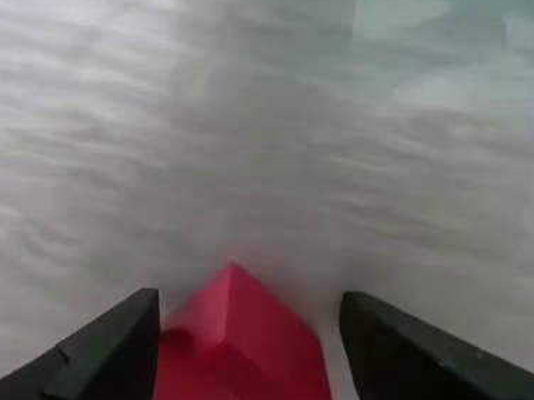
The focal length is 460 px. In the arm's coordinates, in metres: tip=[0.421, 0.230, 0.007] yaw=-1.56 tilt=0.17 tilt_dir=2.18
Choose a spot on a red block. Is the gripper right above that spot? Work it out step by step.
Red block: pixel (237, 356)
Going straight down, the gripper lands at: (259, 306)
Error right in the image ≈ -0.004 m
Error up in the image ≈ 0.003 m
Image right, in the arm's axes = (cos(yaw), sin(yaw)) = (cos(-1.56), sin(-1.56)) = (0.011, -1.000)
Image up, in the arm's axes = (-sin(yaw), cos(yaw)) = (1.000, 0.011)
Move = error right * image right + error up * image up = -0.004 * (0.011, -1.000) + 0.003 * (1.000, 0.011) = (0.003, 0.004) m
Goal = tip + move = (0.421, 0.230) + (0.003, 0.004) = (0.424, 0.234) m
Distance to move = sqrt(0.003^2 + 0.004^2) = 0.005 m
Lined up (within 0.02 m)? 0.005 < 0.02, so yes
